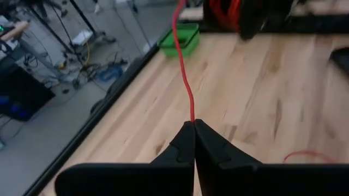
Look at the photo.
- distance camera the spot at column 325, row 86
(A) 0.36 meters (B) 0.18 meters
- A
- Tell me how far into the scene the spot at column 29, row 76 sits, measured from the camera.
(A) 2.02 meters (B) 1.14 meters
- A
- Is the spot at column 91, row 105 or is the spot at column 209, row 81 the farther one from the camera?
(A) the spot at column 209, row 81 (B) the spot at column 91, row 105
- B
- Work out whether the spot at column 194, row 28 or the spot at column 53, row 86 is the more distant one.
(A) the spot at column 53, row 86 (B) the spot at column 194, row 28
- A
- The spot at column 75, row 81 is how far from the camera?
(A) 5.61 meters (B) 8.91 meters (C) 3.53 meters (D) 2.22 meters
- D
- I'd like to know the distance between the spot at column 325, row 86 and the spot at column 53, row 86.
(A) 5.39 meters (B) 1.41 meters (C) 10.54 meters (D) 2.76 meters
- D
